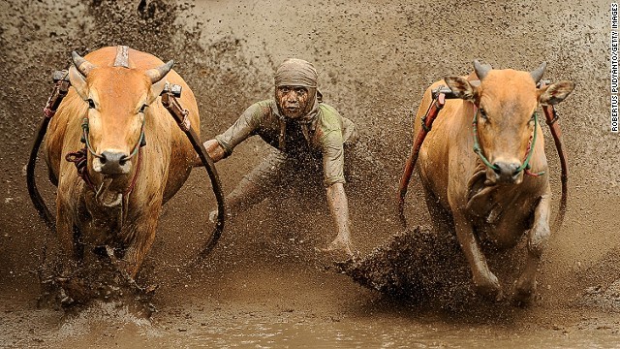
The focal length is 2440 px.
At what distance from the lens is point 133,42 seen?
24.0 meters

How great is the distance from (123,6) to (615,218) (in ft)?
19.3

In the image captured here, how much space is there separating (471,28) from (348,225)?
7.65m

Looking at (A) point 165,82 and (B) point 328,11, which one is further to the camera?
(B) point 328,11

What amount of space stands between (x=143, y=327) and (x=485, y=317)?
238 cm

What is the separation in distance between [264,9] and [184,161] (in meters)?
7.31

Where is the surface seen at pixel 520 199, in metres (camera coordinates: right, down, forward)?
(1.33, 0.16, 15.41)

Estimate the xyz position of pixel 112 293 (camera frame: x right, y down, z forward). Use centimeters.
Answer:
(-124, 75, 1530)

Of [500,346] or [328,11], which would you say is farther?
[328,11]

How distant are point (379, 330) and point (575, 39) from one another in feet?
30.7

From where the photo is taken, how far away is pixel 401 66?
79.6ft

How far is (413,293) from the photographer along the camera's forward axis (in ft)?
55.7

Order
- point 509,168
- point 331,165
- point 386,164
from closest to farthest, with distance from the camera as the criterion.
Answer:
point 509,168, point 331,165, point 386,164

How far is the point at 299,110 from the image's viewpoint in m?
18.3

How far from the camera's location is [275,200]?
19937mm

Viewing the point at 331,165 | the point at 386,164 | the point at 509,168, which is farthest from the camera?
the point at 386,164

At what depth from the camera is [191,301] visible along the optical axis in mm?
17797

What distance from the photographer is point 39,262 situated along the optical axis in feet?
62.3

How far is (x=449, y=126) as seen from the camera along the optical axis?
651 inches

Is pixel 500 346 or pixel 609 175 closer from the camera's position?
pixel 500 346

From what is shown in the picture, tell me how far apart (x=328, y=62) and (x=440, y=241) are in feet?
24.6

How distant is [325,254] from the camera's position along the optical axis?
17531 millimetres

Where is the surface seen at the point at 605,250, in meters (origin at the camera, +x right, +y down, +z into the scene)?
(2.37, 0.61, 19.48)
